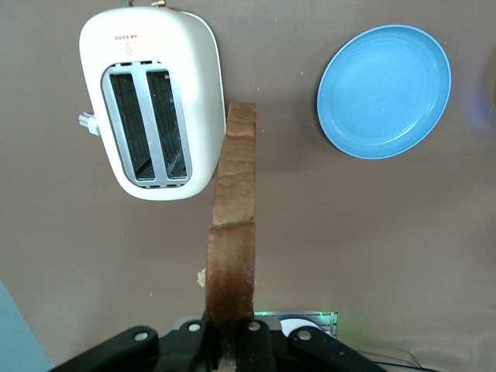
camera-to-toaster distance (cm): 34.3
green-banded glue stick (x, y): not visible
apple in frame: no
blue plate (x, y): 383,91
